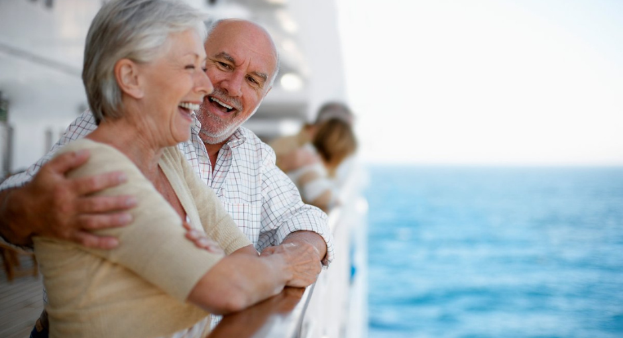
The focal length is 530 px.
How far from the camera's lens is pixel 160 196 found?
1079 millimetres

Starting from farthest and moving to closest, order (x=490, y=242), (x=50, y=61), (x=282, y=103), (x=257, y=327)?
(x=490, y=242) → (x=282, y=103) → (x=50, y=61) → (x=257, y=327)

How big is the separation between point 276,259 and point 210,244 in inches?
12.3

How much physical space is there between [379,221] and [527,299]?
96.6 feet

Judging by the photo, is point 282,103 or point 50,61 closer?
point 50,61

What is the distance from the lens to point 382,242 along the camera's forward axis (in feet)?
140

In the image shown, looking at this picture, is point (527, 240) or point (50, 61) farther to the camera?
point (527, 240)

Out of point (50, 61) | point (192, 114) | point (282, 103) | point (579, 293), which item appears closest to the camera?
point (192, 114)

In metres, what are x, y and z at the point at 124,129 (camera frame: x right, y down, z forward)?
(-0.42, -0.09, 1.20)

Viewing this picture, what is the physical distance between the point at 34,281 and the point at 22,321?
935 millimetres

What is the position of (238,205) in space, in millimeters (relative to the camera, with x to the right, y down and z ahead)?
(-269, 133, 1958)

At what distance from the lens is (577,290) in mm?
27922

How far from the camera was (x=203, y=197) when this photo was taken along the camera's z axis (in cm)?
148

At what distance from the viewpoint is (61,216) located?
3.48ft

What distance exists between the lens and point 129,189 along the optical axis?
1.05 metres

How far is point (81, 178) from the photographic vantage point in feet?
3.42

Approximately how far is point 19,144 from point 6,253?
1.75 m

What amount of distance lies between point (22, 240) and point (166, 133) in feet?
1.31

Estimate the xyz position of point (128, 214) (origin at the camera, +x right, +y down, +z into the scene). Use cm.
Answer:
(-35, 9, 102)

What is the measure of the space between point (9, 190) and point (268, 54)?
44.6 inches

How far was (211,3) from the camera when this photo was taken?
10.2 m

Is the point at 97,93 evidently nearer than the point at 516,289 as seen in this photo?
Yes

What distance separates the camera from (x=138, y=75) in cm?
117
